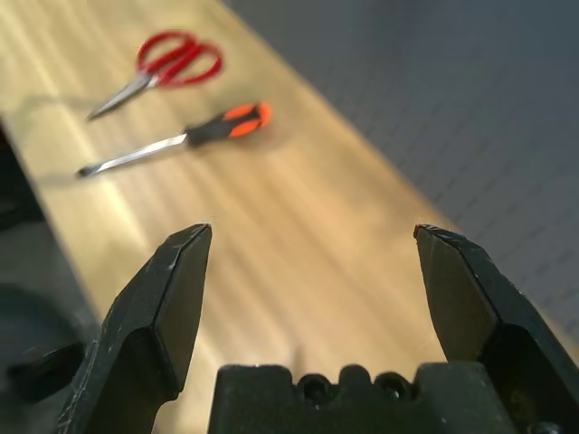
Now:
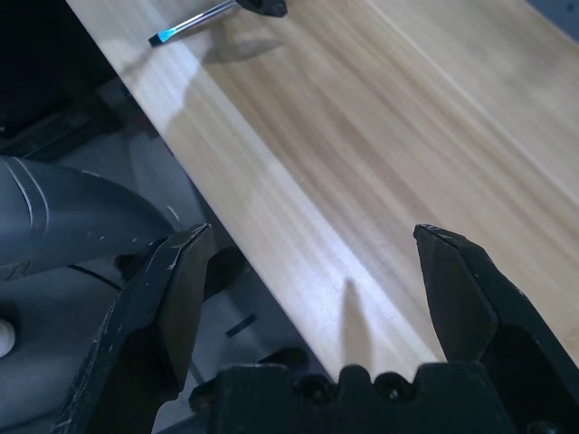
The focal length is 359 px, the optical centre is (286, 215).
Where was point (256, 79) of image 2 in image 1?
[167, 215]
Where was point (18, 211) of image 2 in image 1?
out of view
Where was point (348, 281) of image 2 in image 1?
hidden
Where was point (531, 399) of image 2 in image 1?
on the gripper
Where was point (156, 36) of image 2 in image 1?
[82, 171]
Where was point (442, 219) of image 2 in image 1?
[314, 350]
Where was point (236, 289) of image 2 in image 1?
hidden
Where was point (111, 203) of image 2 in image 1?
[13, 313]
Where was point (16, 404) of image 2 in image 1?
out of view
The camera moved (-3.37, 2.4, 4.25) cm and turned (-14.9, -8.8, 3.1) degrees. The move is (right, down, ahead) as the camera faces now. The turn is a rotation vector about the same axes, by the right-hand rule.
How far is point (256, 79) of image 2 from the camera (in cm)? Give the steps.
In image 1: (167, 215)
Lens distortion: small
Corrected for the turn = (167, 215) rotated by (14.9, 8.8, -3.1) degrees = (221, 126)
Parallax in y = 126 - 79 = 47 px
Pixels from centre = 126 - 215 = -89 px
Depth = (focal length × move down - pixels from centre × move ahead) / parallax = (359 × 2.4 - (-89) × 4.25) / 47 = (861.6 - (-378.25)) / 47 = 1239.85 / 47 = 26.4 cm
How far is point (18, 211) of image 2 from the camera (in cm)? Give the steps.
In image 1: out of view, so can't triangulate
Depth ≈ 26.8 cm
